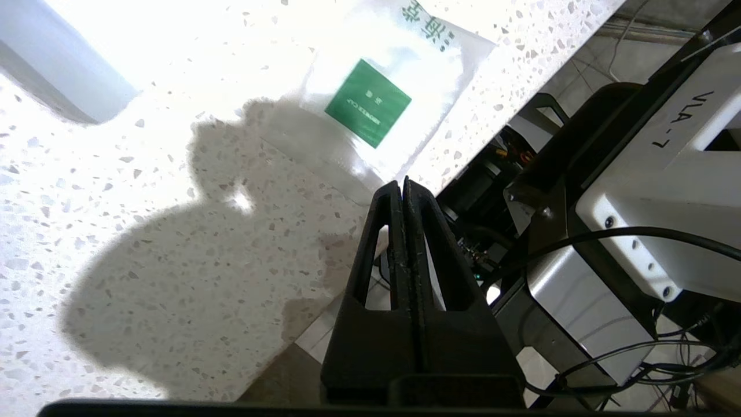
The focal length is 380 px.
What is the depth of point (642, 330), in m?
0.322
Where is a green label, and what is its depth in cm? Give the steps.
Pixel: (369, 103)
Edges: (342, 84), (394, 122)
Size in the image = sqrt((394 - 342)**2 + (122 - 84)**2) = 64 px
Physical size ~ 2.8 cm
Depth = focal length * physical size / size in the image = 380 * 2.8 / 64 = 16.6 cm
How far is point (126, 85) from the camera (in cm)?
15.5
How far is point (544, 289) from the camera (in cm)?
29.3
